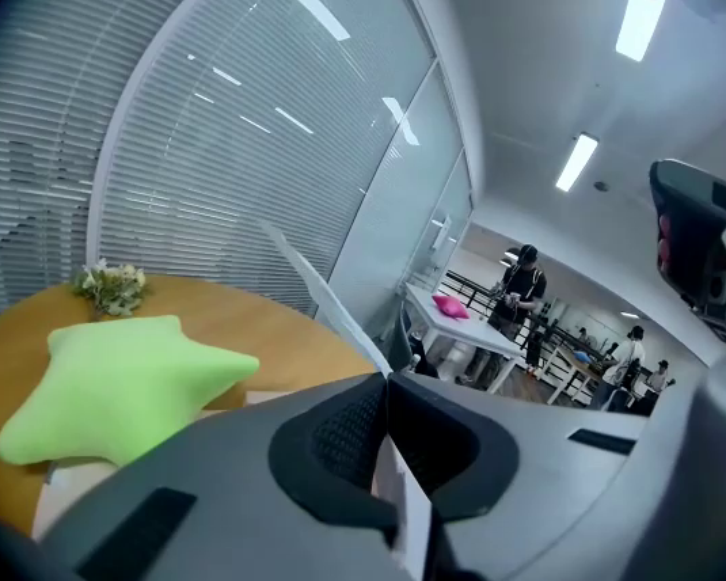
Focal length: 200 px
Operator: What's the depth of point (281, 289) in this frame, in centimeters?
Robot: About 108.6cm.
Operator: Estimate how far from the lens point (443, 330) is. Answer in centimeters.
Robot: About 136.7cm.
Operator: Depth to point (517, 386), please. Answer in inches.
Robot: About 101.0in.
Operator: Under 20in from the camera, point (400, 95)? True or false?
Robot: False.
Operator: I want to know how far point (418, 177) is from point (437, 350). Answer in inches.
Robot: About 93.7in.
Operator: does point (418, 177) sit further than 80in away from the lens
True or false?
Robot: False.
